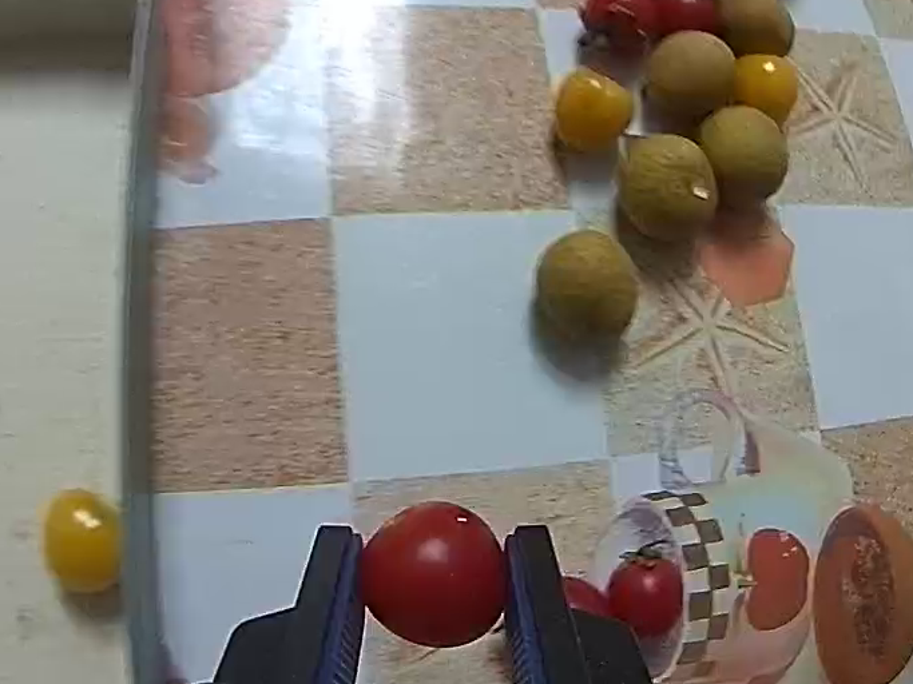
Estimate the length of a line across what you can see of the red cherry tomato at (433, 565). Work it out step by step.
Real size: about 2.1 cm
Edges: (433, 502), (433, 645)
Size in pixels = 645 - 502 = 143 px
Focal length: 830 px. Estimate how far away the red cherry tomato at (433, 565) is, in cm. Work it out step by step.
Depth = focal length * real size / size in pixels = 830 * 2.1 / 143 = 12.2 cm
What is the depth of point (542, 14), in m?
0.231
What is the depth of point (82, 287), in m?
0.189
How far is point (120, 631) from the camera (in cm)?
17.1
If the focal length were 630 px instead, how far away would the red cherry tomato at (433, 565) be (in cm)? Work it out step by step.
Depth = focal length * real size / size in pixels = 630 * 2.1 / 143 = 9.3 cm
